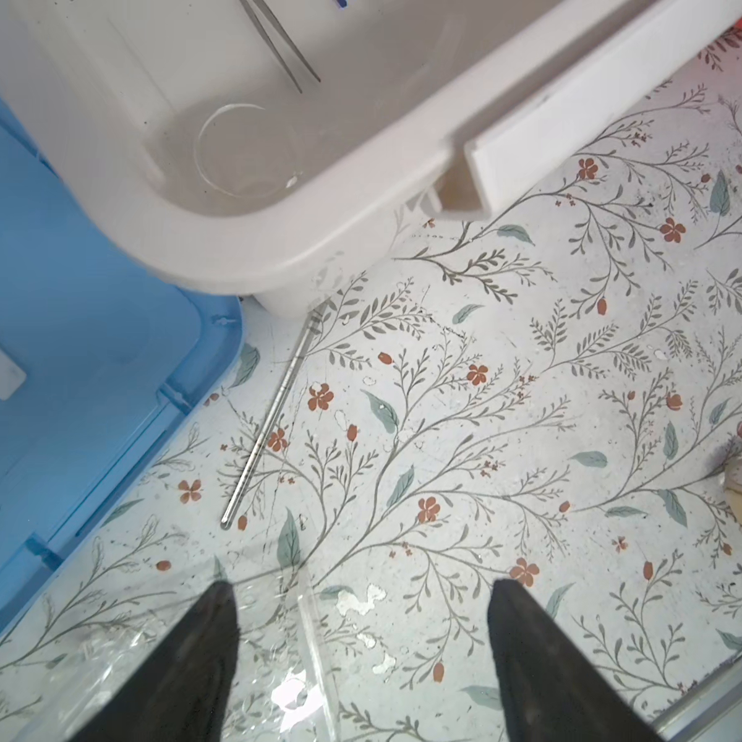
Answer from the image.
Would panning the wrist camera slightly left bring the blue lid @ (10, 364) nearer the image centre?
Yes.

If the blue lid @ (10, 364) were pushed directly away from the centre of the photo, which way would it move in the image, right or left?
Left.

